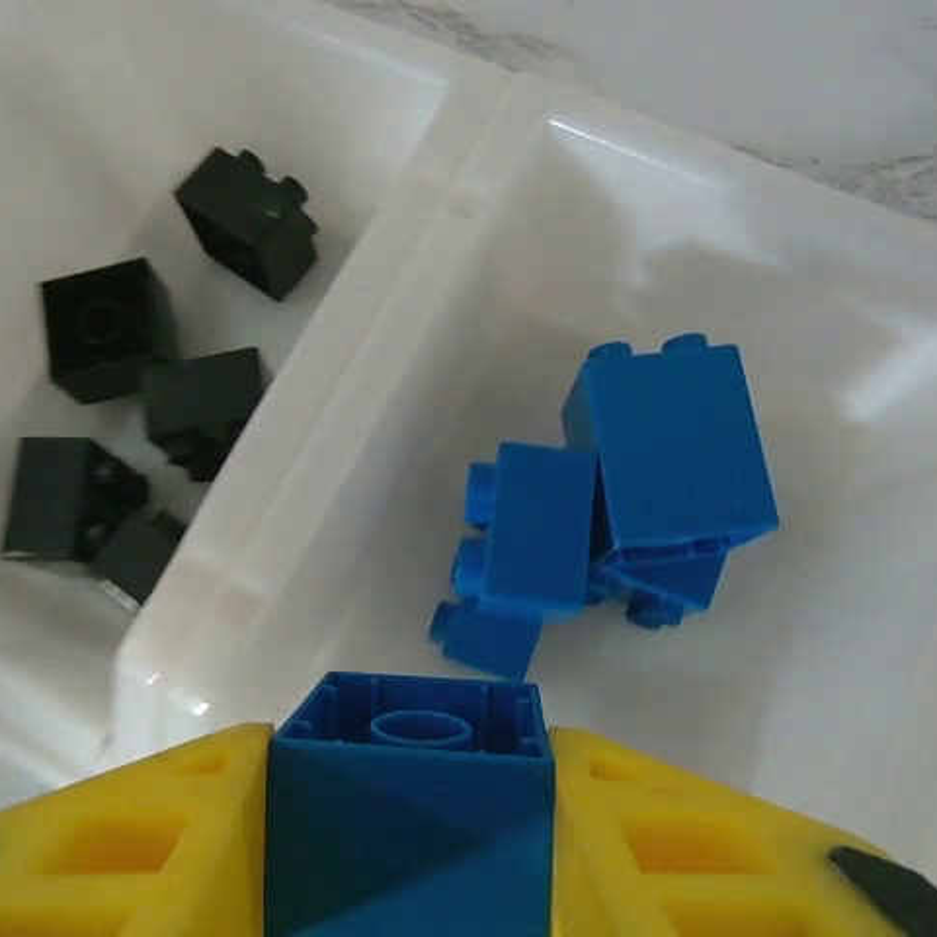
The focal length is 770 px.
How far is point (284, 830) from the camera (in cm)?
8.0
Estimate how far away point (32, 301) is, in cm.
21.8
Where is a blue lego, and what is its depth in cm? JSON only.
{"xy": [408, 781], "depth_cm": 8.1}
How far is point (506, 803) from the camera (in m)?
0.079
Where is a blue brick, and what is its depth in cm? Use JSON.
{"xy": [668, 424], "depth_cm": 15.0}
